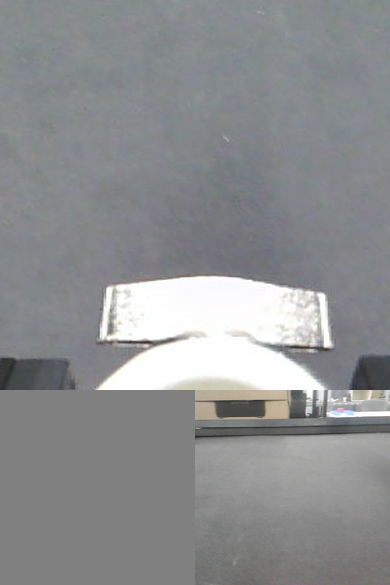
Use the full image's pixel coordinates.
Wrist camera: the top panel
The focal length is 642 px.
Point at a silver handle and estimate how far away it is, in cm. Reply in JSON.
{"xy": [215, 314], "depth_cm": 13.0}
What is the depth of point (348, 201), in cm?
55.7
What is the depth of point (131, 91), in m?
0.62
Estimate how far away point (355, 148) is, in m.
0.59
